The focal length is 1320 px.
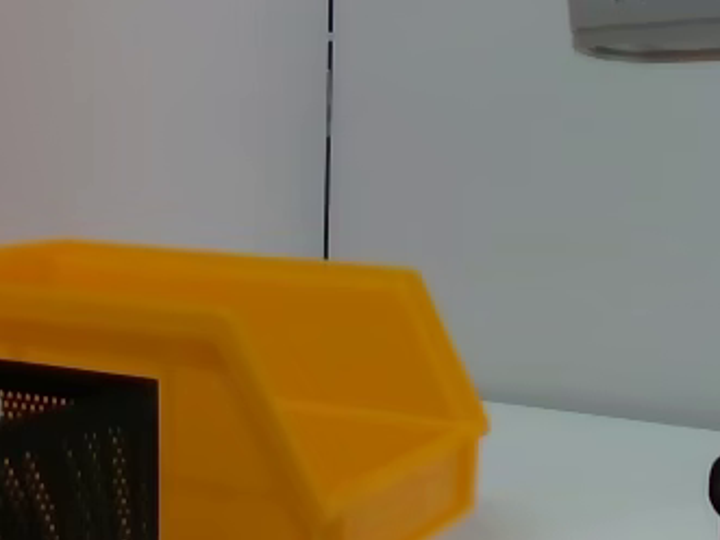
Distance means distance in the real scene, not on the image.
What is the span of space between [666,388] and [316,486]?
17.69 inches

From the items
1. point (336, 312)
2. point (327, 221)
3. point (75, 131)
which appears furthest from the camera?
point (327, 221)

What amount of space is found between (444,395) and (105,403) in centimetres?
21.0

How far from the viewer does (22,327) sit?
457 millimetres

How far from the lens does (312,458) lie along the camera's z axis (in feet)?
1.794

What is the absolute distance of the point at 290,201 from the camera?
868 millimetres

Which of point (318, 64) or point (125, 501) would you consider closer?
point (125, 501)

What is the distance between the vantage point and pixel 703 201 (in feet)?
2.595

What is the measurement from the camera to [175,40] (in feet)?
2.466

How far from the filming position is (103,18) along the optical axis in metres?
0.701

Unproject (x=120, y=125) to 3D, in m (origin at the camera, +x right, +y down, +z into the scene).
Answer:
(-0.126, -0.077, 0.720)

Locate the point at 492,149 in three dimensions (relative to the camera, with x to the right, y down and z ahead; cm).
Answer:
(8.5, -7.8, 84.5)

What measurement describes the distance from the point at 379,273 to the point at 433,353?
4.0cm

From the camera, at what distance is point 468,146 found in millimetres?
852

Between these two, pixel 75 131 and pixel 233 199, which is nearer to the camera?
pixel 75 131

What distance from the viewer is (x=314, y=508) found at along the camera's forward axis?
1.339 ft

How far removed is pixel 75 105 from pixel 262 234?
18.5 cm
